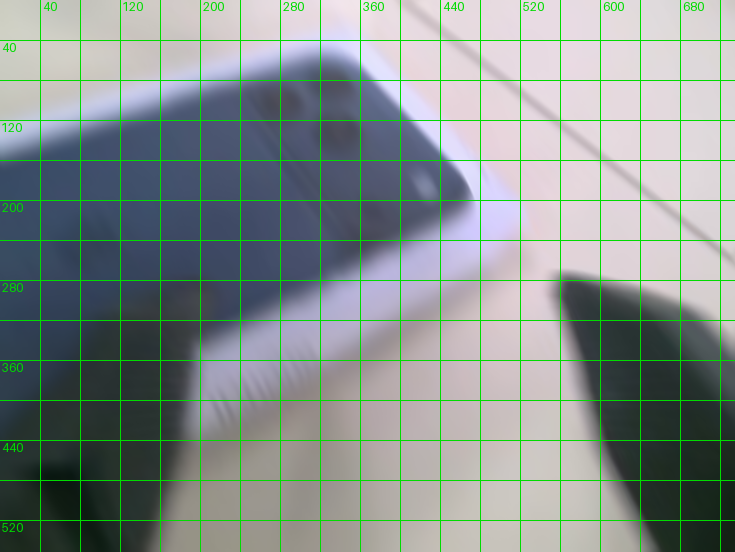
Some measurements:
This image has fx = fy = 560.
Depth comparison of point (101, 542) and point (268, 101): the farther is point (268, 101).
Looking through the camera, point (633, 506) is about 0.08 m away.
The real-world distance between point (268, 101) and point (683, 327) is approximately 0.13 m.
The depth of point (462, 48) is 0.25 m.
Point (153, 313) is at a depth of 0.08 m.
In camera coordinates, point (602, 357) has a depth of 0.09 m.
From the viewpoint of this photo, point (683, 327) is 0.07 m away.
